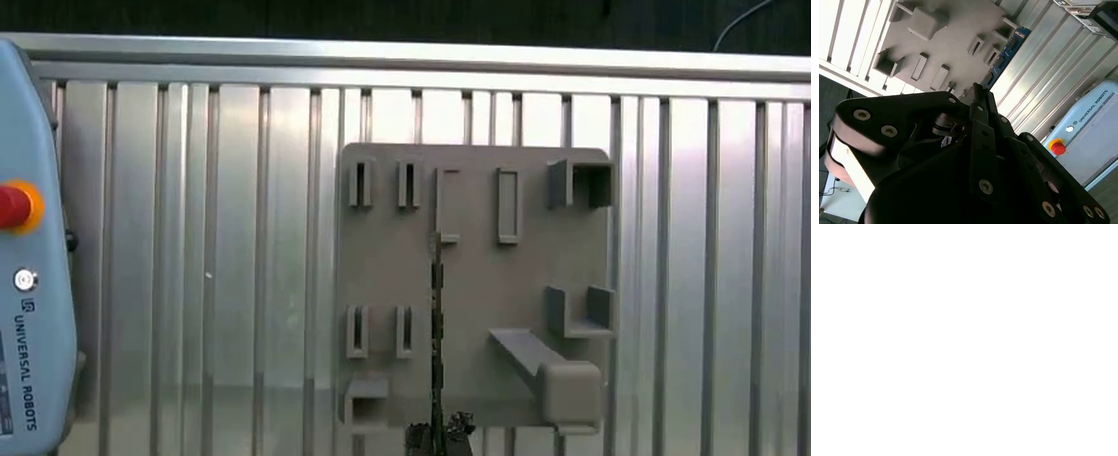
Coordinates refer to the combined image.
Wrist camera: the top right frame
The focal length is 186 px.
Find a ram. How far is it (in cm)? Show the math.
Pixel: (1006, 52)
Edge pixels: (984, 86), (1024, 28)
Size in pixels = √((1024 − 984)² + (86 − 28)²) = 70 px
Actual size ≈ 5.8 cm
Distance from the camera = focal length × actual size / size in pixels = 186 × 5.8 / 70 = 15.4 cm
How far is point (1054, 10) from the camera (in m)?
0.326
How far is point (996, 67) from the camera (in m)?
0.161
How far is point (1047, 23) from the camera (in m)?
0.336
